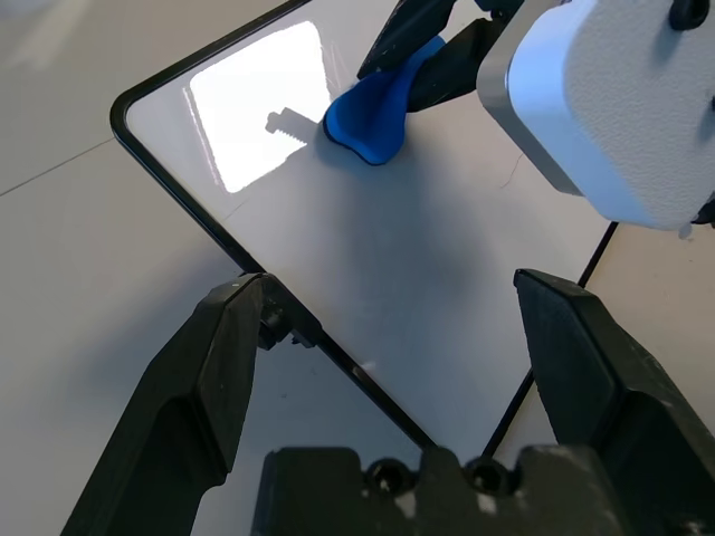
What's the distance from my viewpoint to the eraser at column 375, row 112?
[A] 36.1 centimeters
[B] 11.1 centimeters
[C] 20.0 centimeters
[C] 20.0 centimeters

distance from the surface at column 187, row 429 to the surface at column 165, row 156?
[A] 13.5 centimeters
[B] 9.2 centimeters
[A] 13.5 centimeters

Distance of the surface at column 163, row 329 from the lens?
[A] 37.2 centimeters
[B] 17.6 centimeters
[B] 17.6 centimeters

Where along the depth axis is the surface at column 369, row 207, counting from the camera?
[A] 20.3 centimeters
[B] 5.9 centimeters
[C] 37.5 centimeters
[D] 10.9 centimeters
[A] 20.3 centimeters

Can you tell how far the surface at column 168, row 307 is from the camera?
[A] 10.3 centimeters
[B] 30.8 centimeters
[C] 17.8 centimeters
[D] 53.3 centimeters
[C] 17.8 centimeters

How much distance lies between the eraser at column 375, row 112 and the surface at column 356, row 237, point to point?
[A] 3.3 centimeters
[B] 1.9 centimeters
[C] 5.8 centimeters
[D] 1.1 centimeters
[C] 5.8 centimeters

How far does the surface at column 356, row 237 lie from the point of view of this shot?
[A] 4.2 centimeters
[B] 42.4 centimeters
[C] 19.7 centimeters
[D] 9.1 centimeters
[C] 19.7 centimeters

